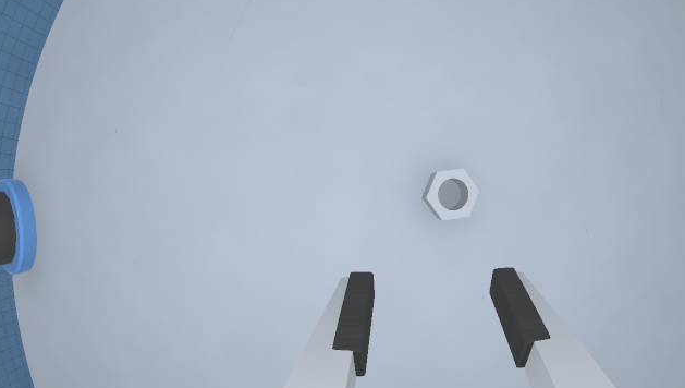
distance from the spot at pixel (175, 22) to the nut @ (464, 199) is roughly two hundred twenty-six millimetres
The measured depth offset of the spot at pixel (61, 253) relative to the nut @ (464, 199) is thirty millimetres.
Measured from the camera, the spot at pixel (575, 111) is one hundred sixty-two millimetres away.
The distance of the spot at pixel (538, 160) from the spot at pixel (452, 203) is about sixty-three millimetres.
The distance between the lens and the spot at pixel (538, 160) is one hundred sixty-five millimetres.
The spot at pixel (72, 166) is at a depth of one hundred eighty-seven millimetres.
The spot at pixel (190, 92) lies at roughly one hundred seventy-nine millimetres from the camera.
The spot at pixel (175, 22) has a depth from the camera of one hundred eighty millimetres.
